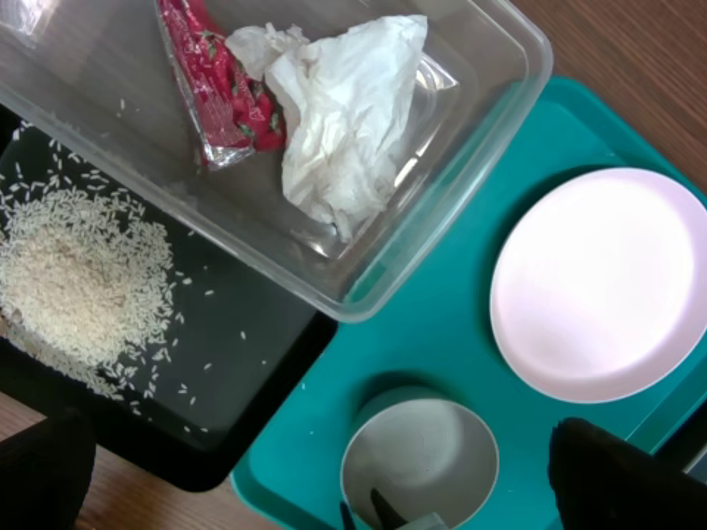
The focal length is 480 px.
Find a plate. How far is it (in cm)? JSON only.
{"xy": [609, 265], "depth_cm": 38.1}
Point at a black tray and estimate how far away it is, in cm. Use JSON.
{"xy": [193, 461], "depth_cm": 38.6}
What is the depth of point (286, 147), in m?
0.34
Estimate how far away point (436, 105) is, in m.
0.34
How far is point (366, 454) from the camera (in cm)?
39.8
